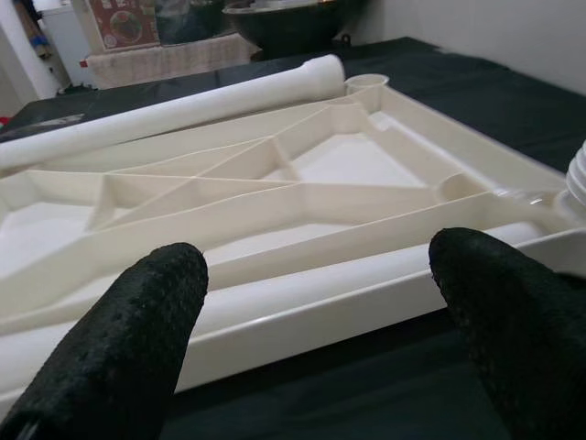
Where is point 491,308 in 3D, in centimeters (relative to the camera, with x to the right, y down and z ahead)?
(4.0, 1.8, 7.6)

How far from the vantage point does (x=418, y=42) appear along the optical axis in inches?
31.13

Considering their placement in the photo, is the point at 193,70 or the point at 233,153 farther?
the point at 193,70

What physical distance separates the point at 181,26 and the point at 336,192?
1047mm

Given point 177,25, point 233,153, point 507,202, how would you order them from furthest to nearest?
1. point 177,25
2. point 233,153
3. point 507,202

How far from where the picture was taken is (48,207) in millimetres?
344

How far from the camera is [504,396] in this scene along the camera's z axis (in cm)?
6.9

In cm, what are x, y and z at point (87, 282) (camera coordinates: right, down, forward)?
(-13.8, 4.2, 24.2)

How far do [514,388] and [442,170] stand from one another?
0.234 m

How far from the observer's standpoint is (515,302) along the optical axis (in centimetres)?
6.9

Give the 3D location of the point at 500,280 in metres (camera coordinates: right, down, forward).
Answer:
(0.040, 0.012, 0.073)

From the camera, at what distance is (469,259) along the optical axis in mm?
84

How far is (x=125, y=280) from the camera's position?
0.243 feet

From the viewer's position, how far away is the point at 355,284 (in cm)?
17.8

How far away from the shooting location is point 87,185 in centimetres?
35.3

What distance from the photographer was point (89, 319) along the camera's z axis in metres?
0.064

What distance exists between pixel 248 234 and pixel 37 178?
25.7cm

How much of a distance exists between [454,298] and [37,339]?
17.9 centimetres

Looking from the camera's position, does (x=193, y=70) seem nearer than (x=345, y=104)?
No

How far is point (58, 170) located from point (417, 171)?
0.353 m

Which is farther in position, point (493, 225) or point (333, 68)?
point (333, 68)

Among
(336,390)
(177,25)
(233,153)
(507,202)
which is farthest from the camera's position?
(177,25)

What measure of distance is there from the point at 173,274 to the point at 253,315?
0.096 metres
